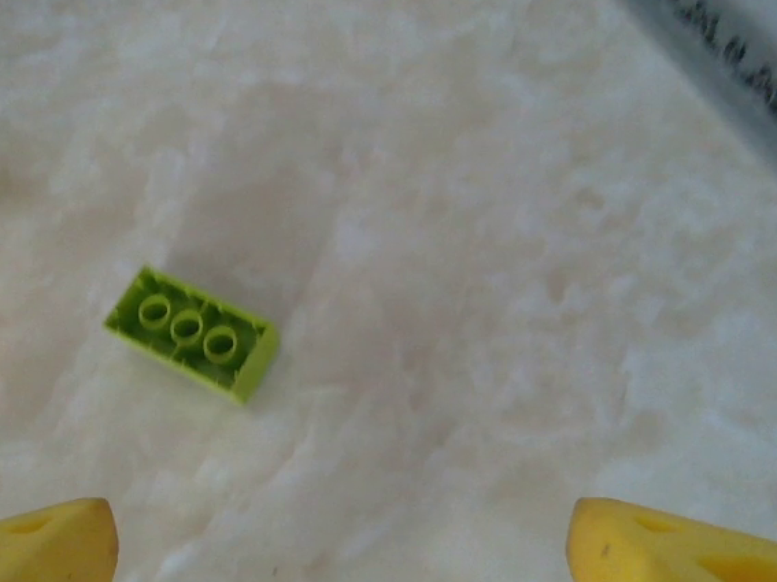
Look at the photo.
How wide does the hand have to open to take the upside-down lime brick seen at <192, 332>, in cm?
3.2 centimetres.
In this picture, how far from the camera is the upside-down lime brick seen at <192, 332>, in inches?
8.7 inches.
